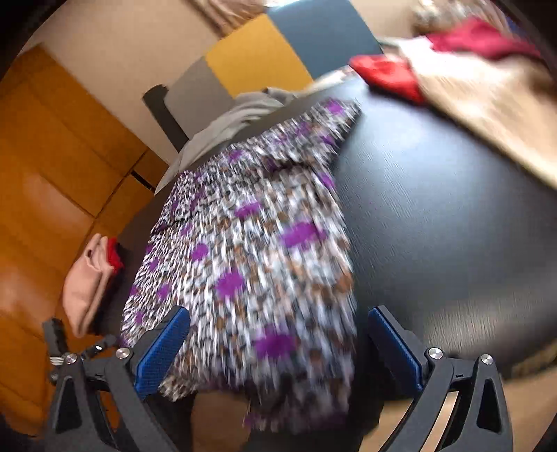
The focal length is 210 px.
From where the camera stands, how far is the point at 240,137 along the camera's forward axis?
593 mm

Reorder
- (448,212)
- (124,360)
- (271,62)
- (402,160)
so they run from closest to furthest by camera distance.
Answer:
(124,360) → (448,212) → (402,160) → (271,62)

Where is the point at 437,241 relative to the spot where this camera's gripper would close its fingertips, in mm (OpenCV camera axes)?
(145, -33, 25)

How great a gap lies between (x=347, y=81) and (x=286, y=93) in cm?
54.0

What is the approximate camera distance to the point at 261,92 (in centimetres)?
87.7

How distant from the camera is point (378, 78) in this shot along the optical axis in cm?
30.4

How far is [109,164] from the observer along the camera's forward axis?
3.419 feet

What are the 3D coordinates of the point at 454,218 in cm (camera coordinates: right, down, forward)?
(17.1, -1.8, 15.4)

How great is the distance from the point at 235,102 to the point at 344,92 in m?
0.721

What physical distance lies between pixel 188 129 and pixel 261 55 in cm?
61.3

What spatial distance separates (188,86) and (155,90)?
312 millimetres

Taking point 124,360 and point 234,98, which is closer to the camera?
point 124,360

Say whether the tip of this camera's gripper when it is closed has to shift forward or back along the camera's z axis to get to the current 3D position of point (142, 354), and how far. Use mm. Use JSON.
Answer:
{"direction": "back", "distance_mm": 62}

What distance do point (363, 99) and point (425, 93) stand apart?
15.3cm

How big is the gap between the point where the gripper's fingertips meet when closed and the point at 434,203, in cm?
18.2

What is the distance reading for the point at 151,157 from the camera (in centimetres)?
138.1

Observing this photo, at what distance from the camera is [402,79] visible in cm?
25.6

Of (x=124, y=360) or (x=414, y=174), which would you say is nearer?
(x=124, y=360)

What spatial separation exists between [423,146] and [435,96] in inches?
4.29

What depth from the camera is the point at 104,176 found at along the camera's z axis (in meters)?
1.009

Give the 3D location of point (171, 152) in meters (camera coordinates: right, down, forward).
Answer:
(-0.815, -0.668, 1.431)

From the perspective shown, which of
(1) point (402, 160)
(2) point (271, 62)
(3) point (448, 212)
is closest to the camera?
(3) point (448, 212)

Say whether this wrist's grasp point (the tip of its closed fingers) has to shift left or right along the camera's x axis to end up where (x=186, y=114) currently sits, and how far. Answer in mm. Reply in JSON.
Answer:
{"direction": "left", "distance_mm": 528}

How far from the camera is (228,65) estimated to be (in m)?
0.807

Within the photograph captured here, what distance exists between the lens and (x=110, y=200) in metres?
1.029

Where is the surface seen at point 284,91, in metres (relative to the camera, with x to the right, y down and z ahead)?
(0.038, -0.721, 0.878)

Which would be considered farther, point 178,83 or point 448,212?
point 178,83
